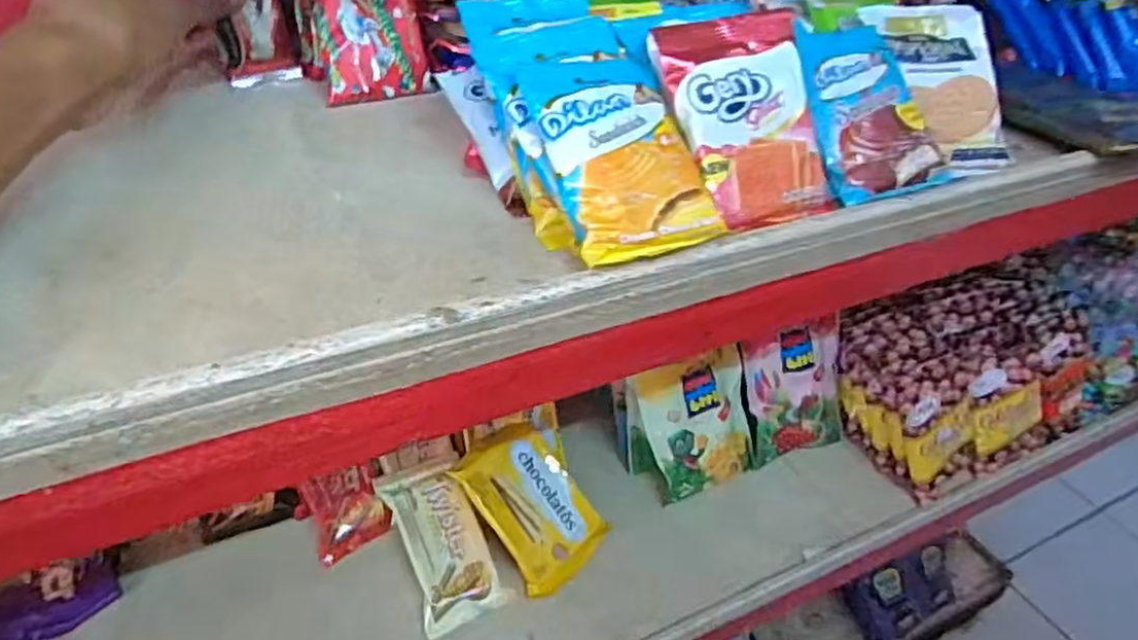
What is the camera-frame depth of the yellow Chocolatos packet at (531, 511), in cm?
62.6
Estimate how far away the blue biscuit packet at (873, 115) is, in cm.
36.4
